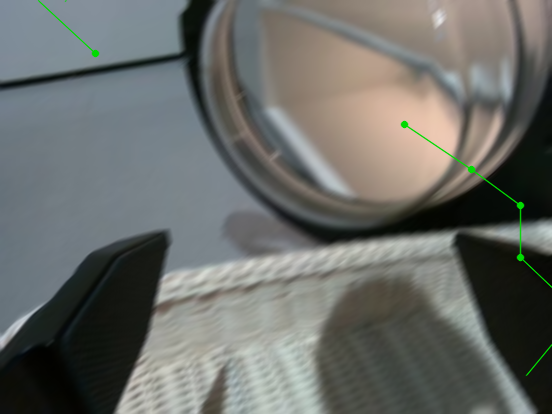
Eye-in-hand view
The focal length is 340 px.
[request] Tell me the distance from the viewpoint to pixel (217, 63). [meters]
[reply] 0.337 meters.
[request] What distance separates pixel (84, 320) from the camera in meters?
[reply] 0.069 meters.
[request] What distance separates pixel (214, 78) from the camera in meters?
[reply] 0.346 meters.
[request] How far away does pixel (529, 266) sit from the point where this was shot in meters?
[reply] 0.080 meters.
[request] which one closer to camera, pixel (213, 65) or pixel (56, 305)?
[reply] Pixel (56, 305).
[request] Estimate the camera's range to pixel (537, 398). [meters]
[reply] 0.078 meters.
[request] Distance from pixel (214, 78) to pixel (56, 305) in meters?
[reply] 0.317 meters.
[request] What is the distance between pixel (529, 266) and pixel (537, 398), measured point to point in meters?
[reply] 0.030 meters.
